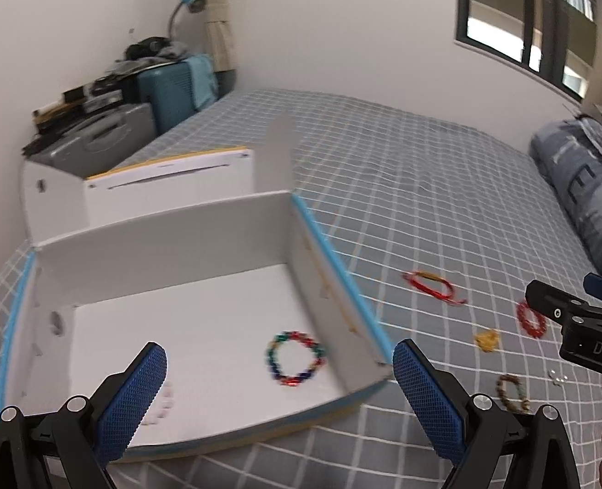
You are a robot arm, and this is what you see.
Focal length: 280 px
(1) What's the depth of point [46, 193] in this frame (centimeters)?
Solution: 27.0 centimeters.
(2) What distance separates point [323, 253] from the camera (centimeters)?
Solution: 26.7 centimeters.
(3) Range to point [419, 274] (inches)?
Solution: 16.2 inches.
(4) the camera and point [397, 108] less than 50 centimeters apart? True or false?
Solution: False.
